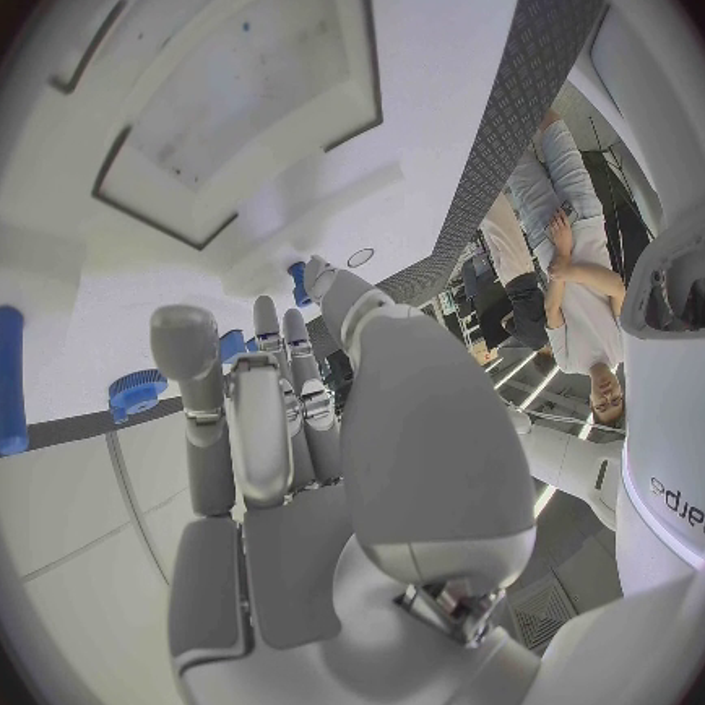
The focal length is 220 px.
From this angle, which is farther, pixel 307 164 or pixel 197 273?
pixel 197 273

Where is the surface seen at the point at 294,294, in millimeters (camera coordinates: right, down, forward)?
(-34, -27, 126)

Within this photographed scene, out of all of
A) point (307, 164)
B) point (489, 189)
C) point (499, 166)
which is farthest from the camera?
point (489, 189)

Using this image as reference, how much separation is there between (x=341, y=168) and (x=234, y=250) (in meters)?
0.059

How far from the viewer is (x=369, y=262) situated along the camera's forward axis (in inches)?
7.20

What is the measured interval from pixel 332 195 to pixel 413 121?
46 millimetres

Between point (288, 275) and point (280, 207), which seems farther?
point (288, 275)

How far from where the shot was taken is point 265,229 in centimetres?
9.2

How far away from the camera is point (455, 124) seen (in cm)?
7.8

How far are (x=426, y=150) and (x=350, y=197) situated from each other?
45 millimetres

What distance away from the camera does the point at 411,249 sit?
203mm

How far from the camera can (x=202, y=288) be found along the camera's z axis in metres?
0.104

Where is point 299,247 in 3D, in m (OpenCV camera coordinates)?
(-0.030, -0.048, 0.117)

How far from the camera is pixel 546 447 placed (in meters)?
0.314

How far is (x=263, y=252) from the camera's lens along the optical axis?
106mm

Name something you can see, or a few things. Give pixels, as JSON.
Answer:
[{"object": "blue peg", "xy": [8, 379]}]

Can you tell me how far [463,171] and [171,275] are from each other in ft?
0.608

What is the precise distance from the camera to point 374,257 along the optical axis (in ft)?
0.586
